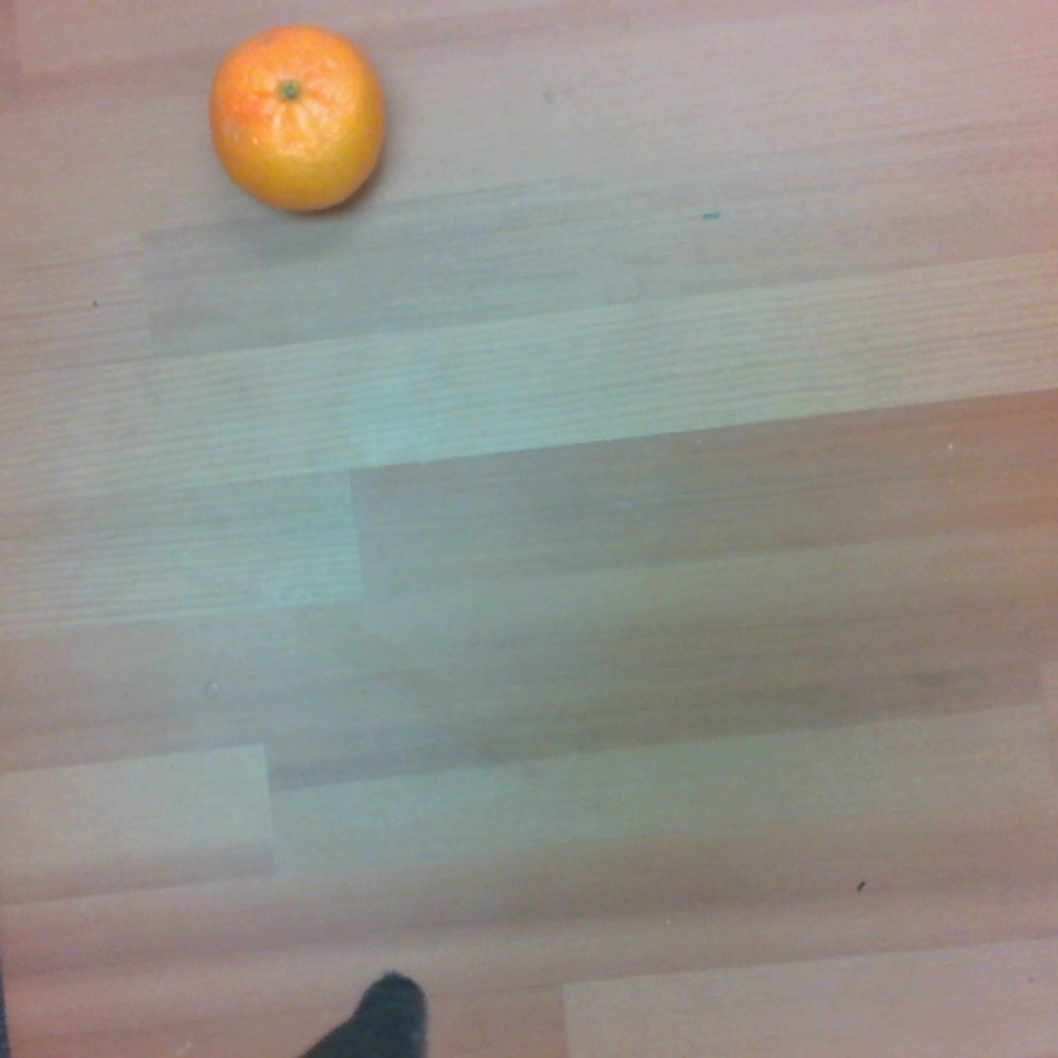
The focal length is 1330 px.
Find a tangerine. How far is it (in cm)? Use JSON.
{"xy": [296, 115], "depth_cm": 40.7}
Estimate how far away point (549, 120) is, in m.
0.439
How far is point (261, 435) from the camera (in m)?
0.436
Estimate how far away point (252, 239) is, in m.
0.439
